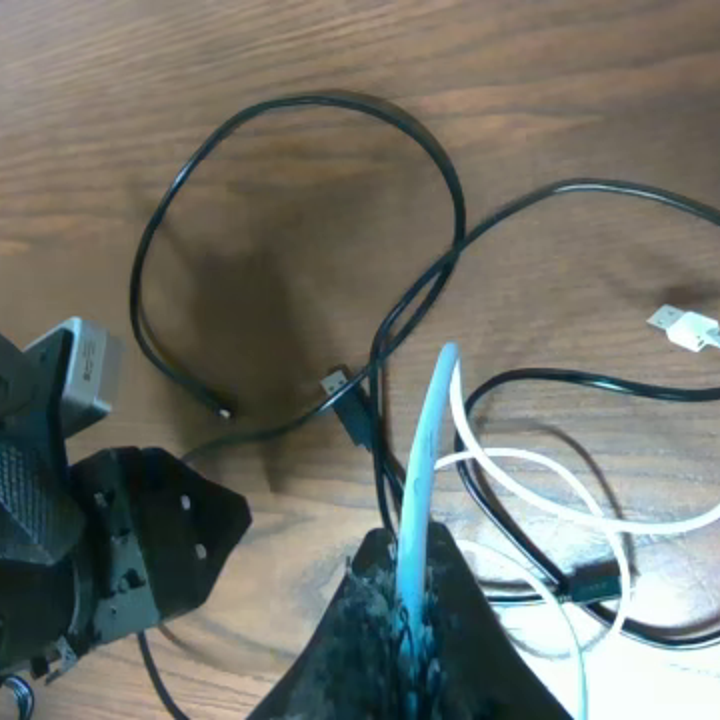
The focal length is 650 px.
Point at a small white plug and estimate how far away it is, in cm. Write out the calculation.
Position in the image: (689, 329)
Edge pixels: (652, 315), (717, 341)
Apparent size = sqrt((717 - 652)**2 + (341 - 315)**2) = 70 px
Physical size ~ 2.8 cm
Depth = focal length * physical size / apparent size = 650 * 2.8 / 70 = 26.0 cm
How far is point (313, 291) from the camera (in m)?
0.35
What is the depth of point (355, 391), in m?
0.34
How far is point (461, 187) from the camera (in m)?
0.32
